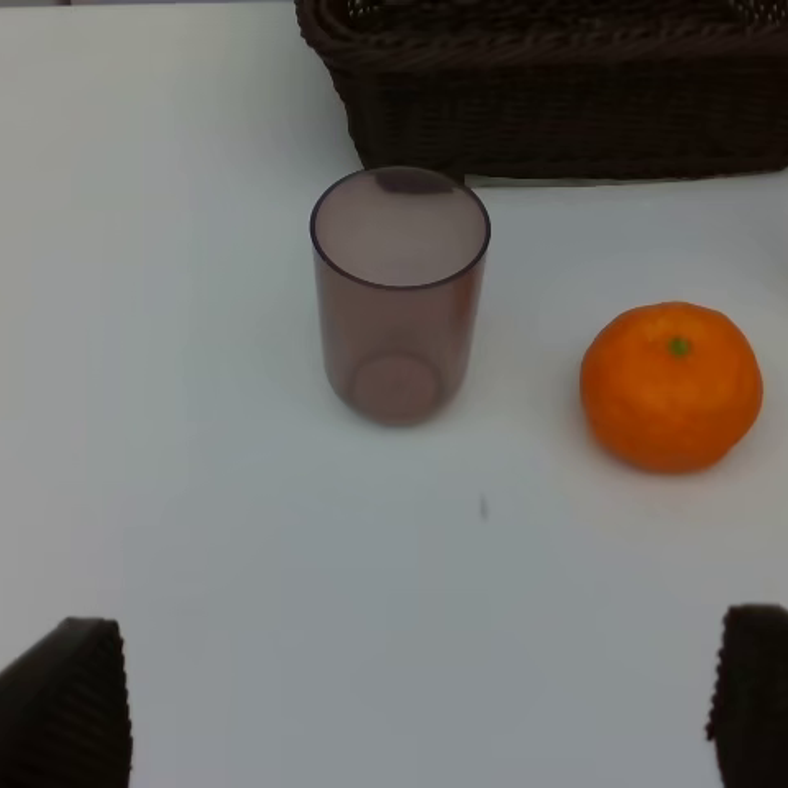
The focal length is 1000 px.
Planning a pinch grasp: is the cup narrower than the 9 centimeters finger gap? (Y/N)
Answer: Y
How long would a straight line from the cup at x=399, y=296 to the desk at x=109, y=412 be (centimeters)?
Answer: ~15.5 centimeters
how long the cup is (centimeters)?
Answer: Probably 11.1 centimeters.
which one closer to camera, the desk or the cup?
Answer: The cup.
